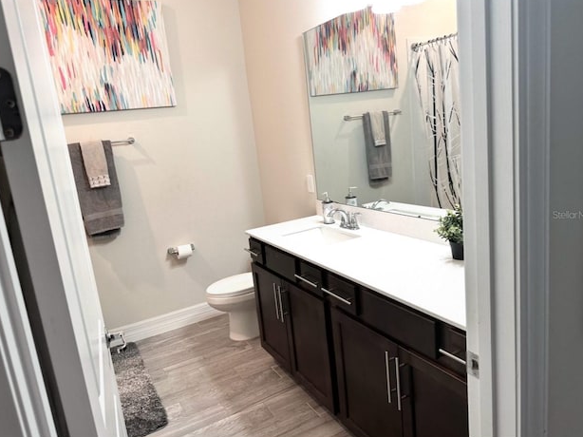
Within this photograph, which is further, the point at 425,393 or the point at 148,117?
the point at 148,117

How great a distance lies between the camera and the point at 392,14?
192 cm

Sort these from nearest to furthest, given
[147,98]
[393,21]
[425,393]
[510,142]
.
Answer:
[510,142]
[425,393]
[393,21]
[147,98]

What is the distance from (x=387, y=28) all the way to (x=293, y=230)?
113cm

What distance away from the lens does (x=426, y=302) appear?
1.26 metres

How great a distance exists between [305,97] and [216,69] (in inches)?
22.4

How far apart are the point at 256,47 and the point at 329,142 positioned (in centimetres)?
74

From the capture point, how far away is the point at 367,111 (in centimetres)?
216

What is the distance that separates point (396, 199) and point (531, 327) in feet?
5.11

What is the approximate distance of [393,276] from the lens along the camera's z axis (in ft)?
4.94

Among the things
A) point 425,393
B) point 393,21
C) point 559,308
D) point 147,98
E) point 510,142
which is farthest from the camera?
point 147,98

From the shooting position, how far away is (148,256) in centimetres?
263

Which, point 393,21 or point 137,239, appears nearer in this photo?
point 393,21

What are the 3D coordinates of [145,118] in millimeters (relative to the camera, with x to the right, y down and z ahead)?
(-891, -613, 2536)

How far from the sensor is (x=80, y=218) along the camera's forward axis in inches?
43.2

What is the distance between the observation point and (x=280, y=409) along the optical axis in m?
0.67

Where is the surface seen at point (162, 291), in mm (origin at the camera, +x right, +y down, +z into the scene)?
(-821, 463, 2655)

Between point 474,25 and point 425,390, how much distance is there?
3.51 ft

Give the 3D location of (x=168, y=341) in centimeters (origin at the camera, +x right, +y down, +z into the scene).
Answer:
(-66, 66, 225)

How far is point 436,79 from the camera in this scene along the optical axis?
1806mm

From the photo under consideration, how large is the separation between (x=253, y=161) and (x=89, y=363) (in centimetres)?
224

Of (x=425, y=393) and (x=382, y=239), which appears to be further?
(x=382, y=239)

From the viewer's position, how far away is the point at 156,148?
8.53ft
